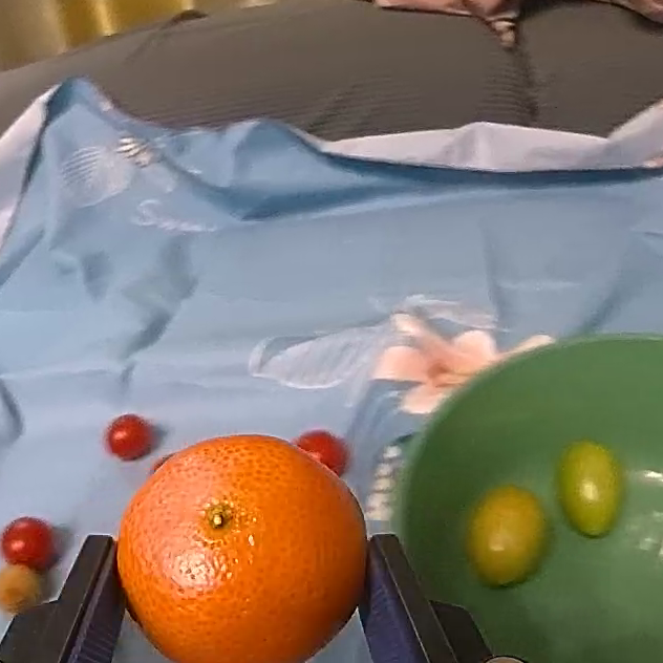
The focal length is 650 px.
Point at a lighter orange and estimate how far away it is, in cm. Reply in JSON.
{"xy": [242, 554], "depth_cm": 9.6}
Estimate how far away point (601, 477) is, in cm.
25.7
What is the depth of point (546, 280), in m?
0.425
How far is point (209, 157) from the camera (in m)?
0.591
